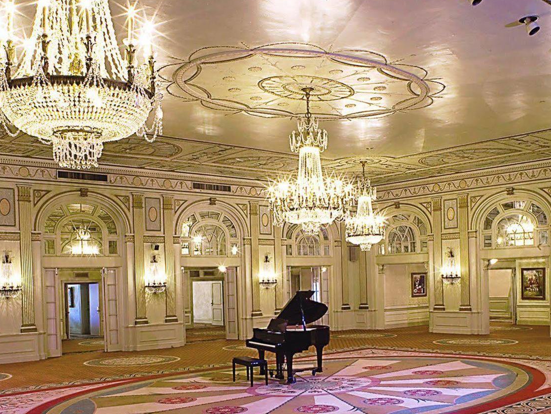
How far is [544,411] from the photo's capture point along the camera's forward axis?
793cm

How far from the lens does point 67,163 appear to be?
5.14 metres

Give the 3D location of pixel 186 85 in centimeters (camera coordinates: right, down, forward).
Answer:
(-125, -169, 951)

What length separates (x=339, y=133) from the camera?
42.5ft

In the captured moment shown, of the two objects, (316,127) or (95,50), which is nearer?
(95,50)

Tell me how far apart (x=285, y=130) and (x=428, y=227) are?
8124 mm

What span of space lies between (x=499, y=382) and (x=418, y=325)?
11888mm

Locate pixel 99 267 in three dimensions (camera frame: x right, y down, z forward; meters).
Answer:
(-4.07, 1.39, 15.66)

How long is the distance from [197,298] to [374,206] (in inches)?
296

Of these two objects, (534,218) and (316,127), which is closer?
(316,127)

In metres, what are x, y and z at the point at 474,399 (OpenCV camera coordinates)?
(2.58, 2.49, 8.79)

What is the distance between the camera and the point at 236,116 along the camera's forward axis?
1142 centimetres

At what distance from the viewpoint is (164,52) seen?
8062 mm

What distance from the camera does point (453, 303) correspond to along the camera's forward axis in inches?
728

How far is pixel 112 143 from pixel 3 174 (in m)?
2.78

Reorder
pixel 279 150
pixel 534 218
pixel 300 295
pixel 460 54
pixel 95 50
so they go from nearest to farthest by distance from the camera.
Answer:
pixel 95 50 < pixel 460 54 < pixel 300 295 < pixel 279 150 < pixel 534 218

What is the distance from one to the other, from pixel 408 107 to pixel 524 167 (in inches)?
292

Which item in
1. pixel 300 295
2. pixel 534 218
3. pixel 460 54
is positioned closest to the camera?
pixel 460 54

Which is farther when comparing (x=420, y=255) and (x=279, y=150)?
(x=420, y=255)

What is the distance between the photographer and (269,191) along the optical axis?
11471mm

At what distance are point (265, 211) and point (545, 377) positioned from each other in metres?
9.98

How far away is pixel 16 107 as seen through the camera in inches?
163

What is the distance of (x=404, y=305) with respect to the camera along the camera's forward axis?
21.5 metres
